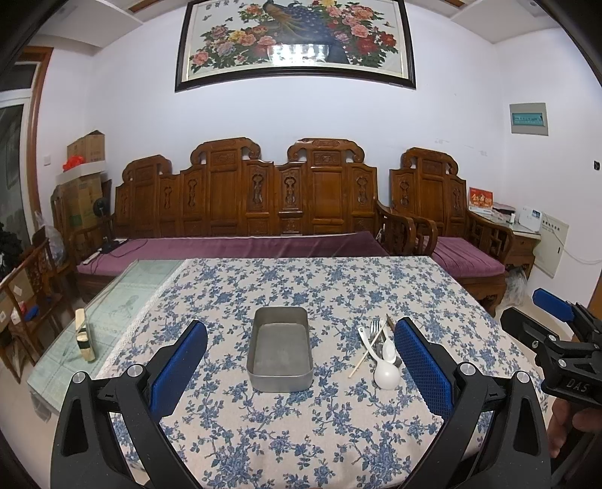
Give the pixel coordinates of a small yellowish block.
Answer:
(85, 335)

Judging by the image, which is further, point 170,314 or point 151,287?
point 151,287

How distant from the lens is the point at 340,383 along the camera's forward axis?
0.397 m

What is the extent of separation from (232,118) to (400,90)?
1.240 m

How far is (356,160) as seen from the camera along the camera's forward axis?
1.453m

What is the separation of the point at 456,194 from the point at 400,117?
0.731 m

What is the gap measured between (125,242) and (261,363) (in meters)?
1.638

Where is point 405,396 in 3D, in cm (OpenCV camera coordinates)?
(19.9, 26.8, 34.9)

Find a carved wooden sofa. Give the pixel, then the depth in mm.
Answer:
[245, 211], 1510 mm

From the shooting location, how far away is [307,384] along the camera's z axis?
37.7cm

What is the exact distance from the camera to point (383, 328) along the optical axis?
20.62 inches

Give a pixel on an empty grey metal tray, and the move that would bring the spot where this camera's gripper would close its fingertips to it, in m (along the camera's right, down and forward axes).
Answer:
[280, 348], offset (-0.044, 0.171, 0.354)

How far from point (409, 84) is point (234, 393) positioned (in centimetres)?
198.5

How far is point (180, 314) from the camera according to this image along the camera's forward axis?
0.578 metres

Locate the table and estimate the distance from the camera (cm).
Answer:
(339, 286), 72.7 cm

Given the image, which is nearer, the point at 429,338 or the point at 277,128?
the point at 429,338

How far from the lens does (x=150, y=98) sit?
1.241 metres

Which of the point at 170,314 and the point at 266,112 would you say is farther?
the point at 266,112

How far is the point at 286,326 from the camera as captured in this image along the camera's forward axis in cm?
55.3

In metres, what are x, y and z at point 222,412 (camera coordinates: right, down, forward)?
(-0.139, 0.279, 0.327)

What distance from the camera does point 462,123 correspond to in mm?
1301
